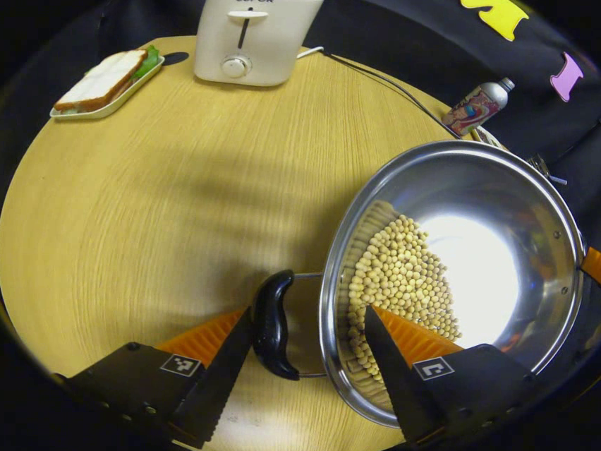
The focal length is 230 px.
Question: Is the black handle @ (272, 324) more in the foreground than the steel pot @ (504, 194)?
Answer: Yes.

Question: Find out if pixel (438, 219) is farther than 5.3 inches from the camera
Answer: Yes.

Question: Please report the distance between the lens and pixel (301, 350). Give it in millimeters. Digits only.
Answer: 135

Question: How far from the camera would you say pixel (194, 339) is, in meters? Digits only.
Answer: 0.087

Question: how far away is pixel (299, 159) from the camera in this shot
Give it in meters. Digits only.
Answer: 0.190

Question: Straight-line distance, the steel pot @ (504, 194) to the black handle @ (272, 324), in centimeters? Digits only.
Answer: 23.9

